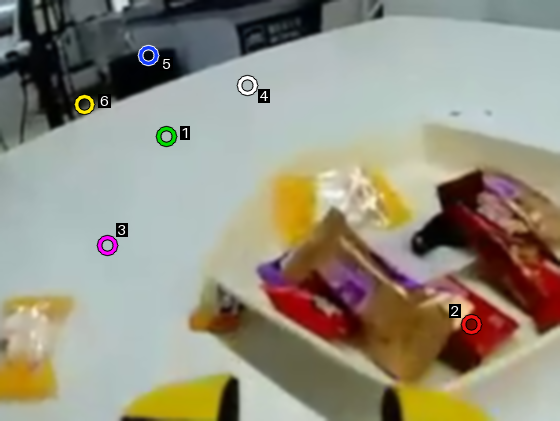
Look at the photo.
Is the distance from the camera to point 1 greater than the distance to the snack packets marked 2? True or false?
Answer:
True.
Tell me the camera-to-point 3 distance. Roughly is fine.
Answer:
29 cm.
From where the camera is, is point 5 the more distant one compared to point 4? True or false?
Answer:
True.
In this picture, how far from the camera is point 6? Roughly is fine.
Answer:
389 cm.
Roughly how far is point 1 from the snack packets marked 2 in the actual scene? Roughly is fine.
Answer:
38 cm.
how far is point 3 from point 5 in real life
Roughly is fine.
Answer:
238 cm.
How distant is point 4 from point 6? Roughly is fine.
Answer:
390 cm.
